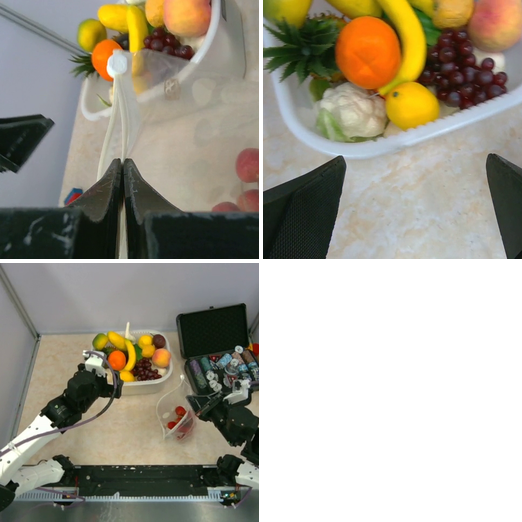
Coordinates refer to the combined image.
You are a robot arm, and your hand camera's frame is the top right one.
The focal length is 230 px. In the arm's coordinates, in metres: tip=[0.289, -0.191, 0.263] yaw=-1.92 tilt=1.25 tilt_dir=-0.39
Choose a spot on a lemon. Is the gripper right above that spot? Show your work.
Lemon: pixel (411, 105)
Where the gripper would land: (399, 198)
Error right in the picture ≈ 0.005 m
Error up in the picture ≈ 0.093 m
Picture right, in the arm's axes = (cos(yaw), sin(yaw)) = (cos(-1.92), sin(-1.92)) = (-0.342, -0.940)
Picture up, in the arm's axes = (-sin(yaw), cos(yaw)) = (0.940, -0.342)
Move = error right * picture right + error up * picture up = 0.005 * (-0.342, -0.940) + 0.093 * (0.940, -0.342) = (0.086, -0.037) m
New position = tip + move = (0.289, -0.191) + (0.086, -0.037) = (0.375, -0.228) m
Distance to move = sqrt(0.086^2 + (-0.037)^2) = 0.094 m
Lined up (within 0.02 m)? 0.094 >= 0.02, so no
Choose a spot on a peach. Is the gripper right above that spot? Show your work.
Peach: pixel (497, 21)
Where the gripper would land: (399, 198)
Error right in the picture ≈ 0.111 m
Error up in the picture ≈ 0.202 m
Picture right, in the arm's axes = (cos(yaw), sin(yaw)) = (cos(-1.92), sin(-1.92)) = (-0.342, -0.940)
Picture up, in the arm's axes = (-sin(yaw), cos(yaw)) = (0.940, -0.342)
Move = error right * picture right + error up * picture up = 0.111 * (-0.342, -0.940) + 0.202 * (0.940, -0.342) = (0.152, -0.173) m
New position = tip + move = (0.289, -0.191) + (0.152, -0.173) = (0.441, -0.364) m
Distance to move = sqrt(0.152^2 + (-0.173)^2) = 0.230 m
Lined up (within 0.02 m)? 0.230 >= 0.02, so no
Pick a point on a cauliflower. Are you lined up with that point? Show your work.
Cauliflower: pixel (352, 111)
Where the gripper would land: (399, 198)
Error right in the picture ≈ -0.069 m
Error up in the picture ≈ 0.098 m
Picture right, in the arm's axes = (cos(yaw), sin(yaw)) = (cos(-1.92), sin(-1.92)) = (-0.342, -0.940)
Picture up, in the arm's axes = (-sin(yaw), cos(yaw)) = (0.940, -0.342)
Move = error right * picture right + error up * picture up = -0.069 * (-0.342, -0.940) + 0.098 * (0.940, -0.342) = (0.116, 0.031) m
New position = tip + move = (0.289, -0.191) + (0.116, 0.031) = (0.405, -0.160) m
Distance to move = sqrt(0.116^2 + 0.031^2) = 0.120 m
Lined up (within 0.02 m)? 0.120 >= 0.02, so no
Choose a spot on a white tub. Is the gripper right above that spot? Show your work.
White tub: pixel (411, 137)
Where the gripper would land: (399, 198)
Error right in the picture ≈ 0.005 m
Error up in the picture ≈ 0.050 m
Picture right, in the arm's axes = (cos(yaw), sin(yaw)) = (cos(-1.92), sin(-1.92)) = (-0.342, -0.940)
Picture up, in the arm's axes = (-sin(yaw), cos(yaw)) = (0.940, -0.342)
Move = error right * picture right + error up * picture up = 0.005 * (-0.342, -0.940) + 0.050 * (0.940, -0.342) = (0.045, -0.022) m
New position = tip + move = (0.289, -0.191) + (0.045, -0.022) = (0.334, -0.213) m
Distance to move = sqrt(0.045^2 + (-0.022)^2) = 0.050 m
Lined up (within 0.02 m)? 0.050 >= 0.02, so no
